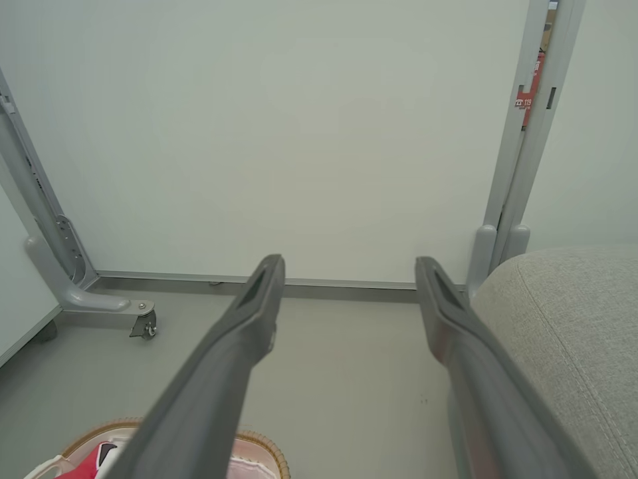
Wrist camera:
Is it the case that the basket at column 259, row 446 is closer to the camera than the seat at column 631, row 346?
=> No
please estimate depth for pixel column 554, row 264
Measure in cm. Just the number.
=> 37.0
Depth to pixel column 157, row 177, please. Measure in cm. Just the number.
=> 75.5
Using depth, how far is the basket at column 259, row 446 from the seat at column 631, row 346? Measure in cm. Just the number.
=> 42.1
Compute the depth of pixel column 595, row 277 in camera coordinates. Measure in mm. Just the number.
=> 326
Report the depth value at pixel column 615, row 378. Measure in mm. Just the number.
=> 231
